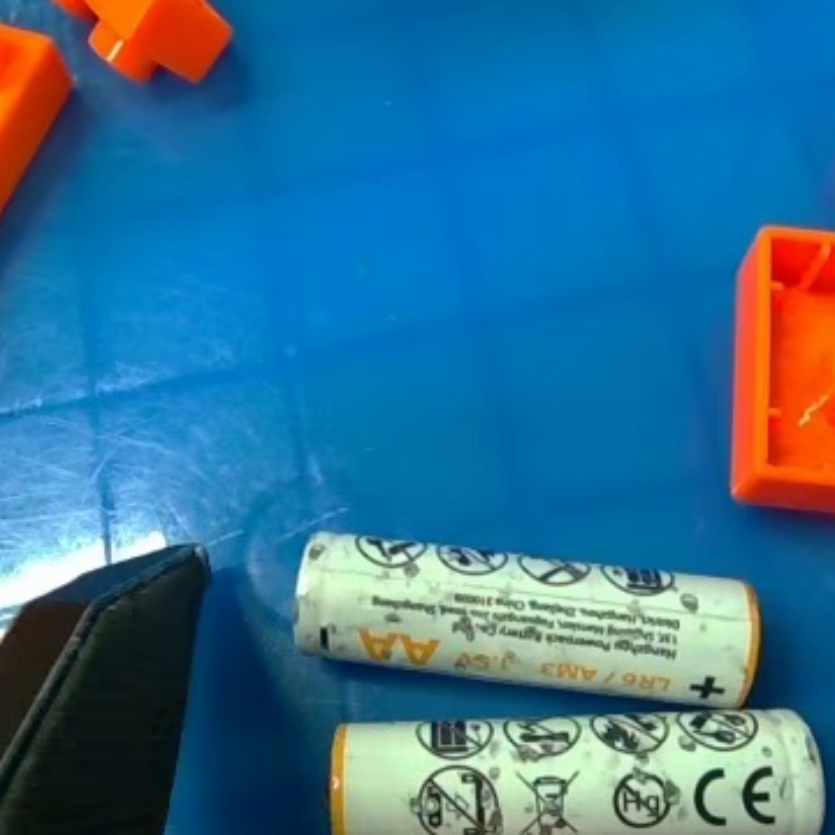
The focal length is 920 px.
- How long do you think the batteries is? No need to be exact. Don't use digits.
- Five centimetres
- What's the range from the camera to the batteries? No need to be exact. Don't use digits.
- Nine centimetres
